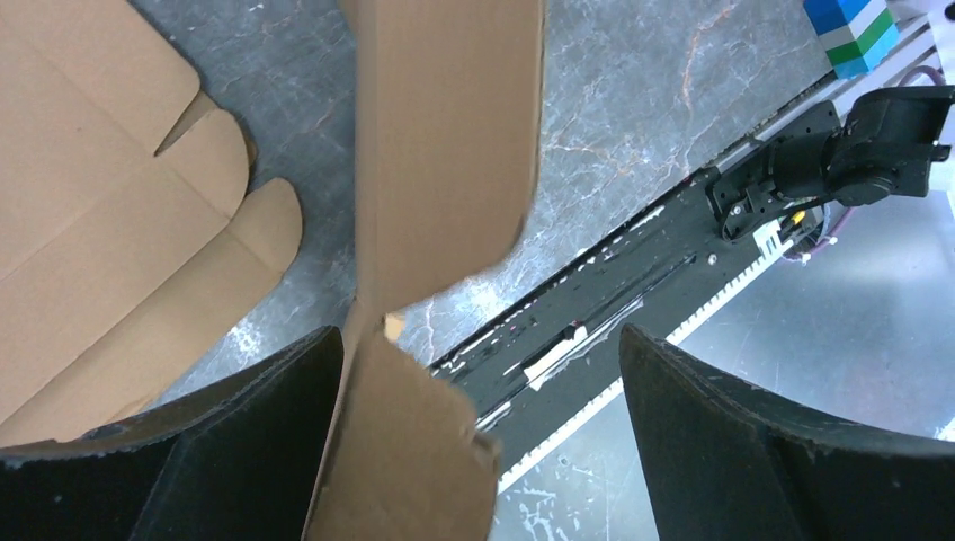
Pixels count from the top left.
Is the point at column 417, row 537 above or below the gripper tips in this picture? Below
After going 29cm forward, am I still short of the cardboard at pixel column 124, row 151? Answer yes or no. No
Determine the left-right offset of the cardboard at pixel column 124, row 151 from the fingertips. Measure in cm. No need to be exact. 22cm to the left
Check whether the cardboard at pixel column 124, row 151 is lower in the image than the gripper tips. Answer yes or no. No
